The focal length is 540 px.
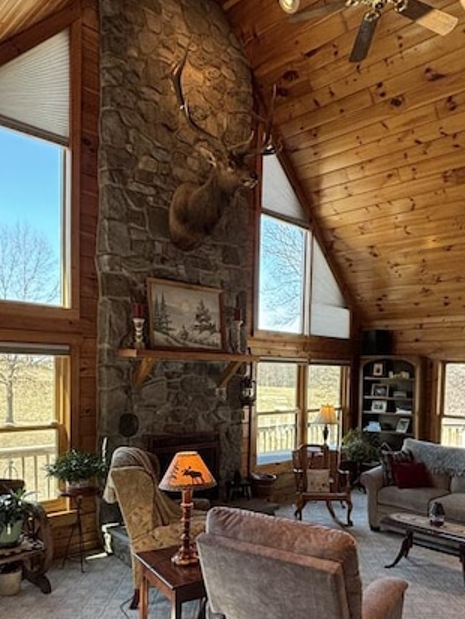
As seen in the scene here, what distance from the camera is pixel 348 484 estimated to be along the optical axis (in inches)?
255

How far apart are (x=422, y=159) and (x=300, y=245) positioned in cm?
203

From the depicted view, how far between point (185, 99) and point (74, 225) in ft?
6.05

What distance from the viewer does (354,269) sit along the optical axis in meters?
7.88

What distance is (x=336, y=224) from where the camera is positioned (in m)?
7.54

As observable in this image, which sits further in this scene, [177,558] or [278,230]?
[278,230]

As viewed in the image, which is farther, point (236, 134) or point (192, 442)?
point (236, 134)

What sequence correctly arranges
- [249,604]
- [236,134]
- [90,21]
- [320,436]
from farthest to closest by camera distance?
[320,436] > [236,134] > [90,21] > [249,604]

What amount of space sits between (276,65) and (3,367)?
456 cm

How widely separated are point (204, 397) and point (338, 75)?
3.72 meters

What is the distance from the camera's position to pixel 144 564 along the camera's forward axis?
3.17 m

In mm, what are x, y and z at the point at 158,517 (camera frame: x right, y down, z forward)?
(-572, 1623, 3959)

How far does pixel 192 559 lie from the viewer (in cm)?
313

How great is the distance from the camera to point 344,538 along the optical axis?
2.13m

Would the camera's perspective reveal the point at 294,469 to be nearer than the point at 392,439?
Yes

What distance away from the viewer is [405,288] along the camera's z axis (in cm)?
756

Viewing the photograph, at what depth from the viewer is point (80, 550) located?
4765 mm

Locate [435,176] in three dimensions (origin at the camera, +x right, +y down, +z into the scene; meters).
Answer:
(2.25, -1.41, 6.17)

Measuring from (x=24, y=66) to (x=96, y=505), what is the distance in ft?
13.1

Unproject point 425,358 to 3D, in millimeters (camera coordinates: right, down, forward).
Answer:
(2845, 775, 7820)

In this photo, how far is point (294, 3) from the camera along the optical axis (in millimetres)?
4745

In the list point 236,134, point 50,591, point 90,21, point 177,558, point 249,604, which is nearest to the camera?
point 249,604

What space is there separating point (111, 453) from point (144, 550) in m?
1.54
